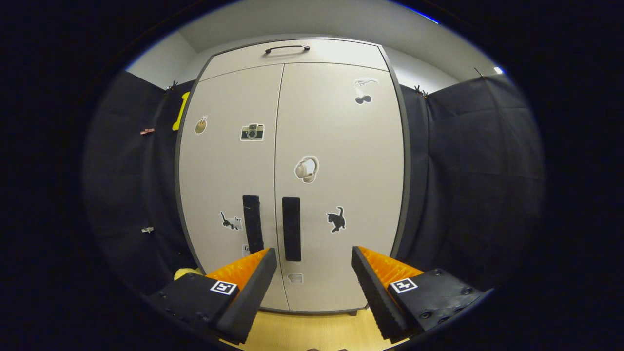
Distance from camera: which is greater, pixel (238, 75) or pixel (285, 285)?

Pixel (285, 285).

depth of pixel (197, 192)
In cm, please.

Roughly 29.0 centimetres.

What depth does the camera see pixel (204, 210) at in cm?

Roughly 29.3 centimetres.

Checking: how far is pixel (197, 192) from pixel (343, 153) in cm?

Roughly 33.9 centimetres.

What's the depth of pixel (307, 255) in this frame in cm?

Roughly 29.6 centimetres.

